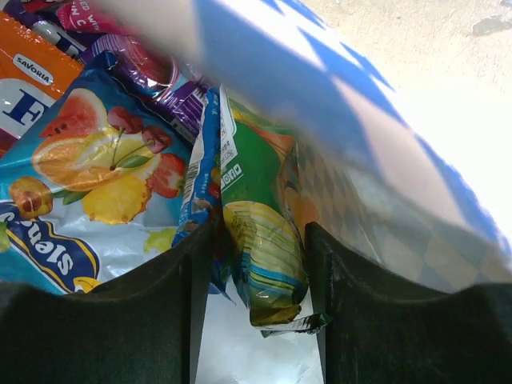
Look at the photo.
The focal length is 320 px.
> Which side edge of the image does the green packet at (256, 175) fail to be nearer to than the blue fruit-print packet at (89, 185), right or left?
Left
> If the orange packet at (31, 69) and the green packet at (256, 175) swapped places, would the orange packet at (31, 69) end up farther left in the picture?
No
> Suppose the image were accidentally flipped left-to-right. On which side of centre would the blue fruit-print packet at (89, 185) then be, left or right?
Right
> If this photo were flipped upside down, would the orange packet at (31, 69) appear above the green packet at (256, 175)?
No
